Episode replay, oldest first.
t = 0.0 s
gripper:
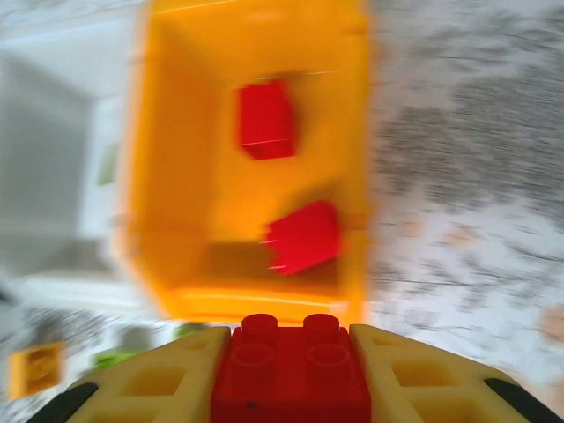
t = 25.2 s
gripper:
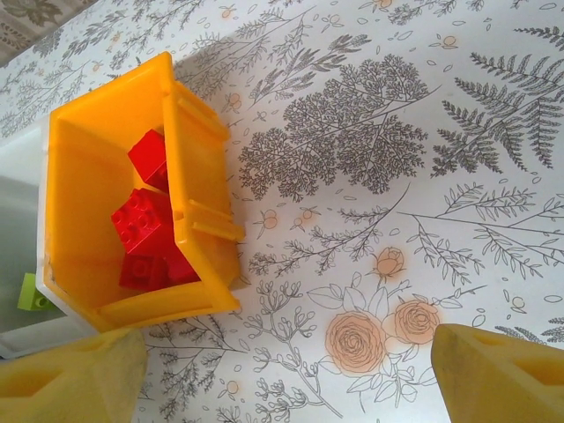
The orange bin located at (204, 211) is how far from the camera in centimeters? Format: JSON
{"result_cm": 22.0}
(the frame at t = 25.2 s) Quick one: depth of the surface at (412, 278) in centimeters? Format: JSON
{"result_cm": 21.7}
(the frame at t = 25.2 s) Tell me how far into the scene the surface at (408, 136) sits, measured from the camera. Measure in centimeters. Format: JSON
{"result_cm": 23.8}
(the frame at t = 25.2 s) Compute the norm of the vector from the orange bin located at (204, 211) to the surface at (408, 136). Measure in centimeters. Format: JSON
{"result_cm": 14.8}
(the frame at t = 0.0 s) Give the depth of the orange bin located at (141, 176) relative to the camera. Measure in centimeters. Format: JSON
{"result_cm": 17.5}
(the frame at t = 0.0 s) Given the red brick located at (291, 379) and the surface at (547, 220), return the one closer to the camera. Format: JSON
{"result": "red brick located at (291, 379)"}
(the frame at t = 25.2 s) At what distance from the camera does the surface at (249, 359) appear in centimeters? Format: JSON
{"result_cm": 24.8}
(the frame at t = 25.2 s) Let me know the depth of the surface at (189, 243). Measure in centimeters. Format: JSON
{"result_cm": 20.0}
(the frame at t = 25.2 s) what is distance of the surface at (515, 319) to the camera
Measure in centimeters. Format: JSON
{"result_cm": 19.2}
